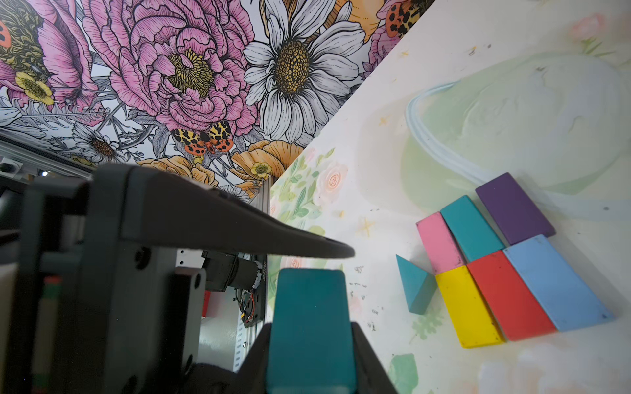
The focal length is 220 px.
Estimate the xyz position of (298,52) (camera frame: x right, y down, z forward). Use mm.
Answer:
(-25, -310, 477)

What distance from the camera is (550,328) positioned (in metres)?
0.16

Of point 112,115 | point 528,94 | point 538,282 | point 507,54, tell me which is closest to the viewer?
point 538,282

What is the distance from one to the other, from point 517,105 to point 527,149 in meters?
0.05

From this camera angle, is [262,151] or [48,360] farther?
[262,151]

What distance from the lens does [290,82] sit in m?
0.52

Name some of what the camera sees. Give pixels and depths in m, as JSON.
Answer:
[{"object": "teal block", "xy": [309, 300], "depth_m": 0.088}]

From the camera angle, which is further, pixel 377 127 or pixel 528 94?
pixel 377 127

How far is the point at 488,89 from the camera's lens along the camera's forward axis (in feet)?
0.87

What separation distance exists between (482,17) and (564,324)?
364 mm

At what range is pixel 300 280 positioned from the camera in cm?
9.3

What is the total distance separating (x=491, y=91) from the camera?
262 mm

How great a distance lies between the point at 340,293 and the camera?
9.0 cm

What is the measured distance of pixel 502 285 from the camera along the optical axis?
183mm

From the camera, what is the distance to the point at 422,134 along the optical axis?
0.32 metres

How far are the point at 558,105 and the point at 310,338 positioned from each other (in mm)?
300

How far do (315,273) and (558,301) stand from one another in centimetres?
18.9

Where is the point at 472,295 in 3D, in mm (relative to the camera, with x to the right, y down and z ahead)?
(145, 74, 195)
